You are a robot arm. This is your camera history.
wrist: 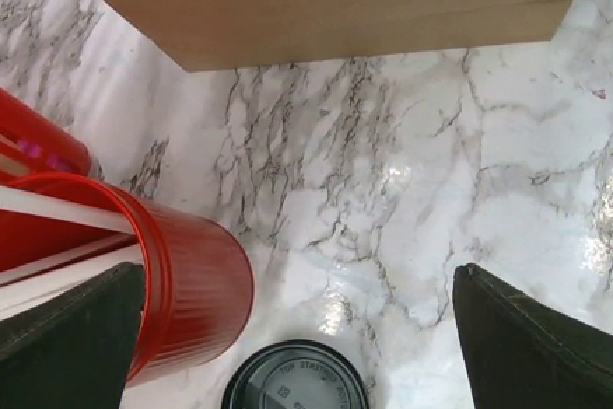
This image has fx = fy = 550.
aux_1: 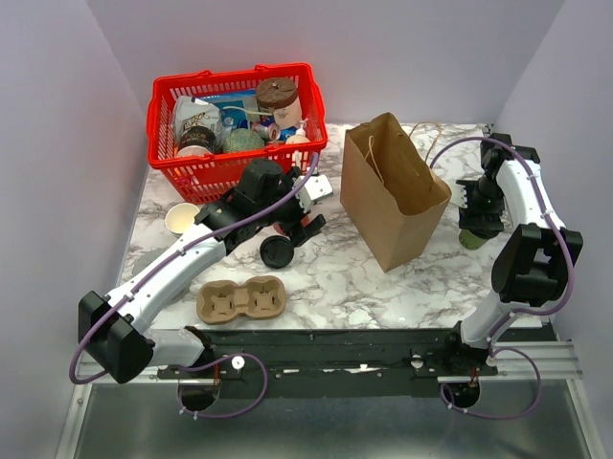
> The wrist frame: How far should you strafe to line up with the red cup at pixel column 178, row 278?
Left by 2.4in
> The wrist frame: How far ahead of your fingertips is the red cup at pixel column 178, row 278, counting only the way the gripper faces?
2.5in
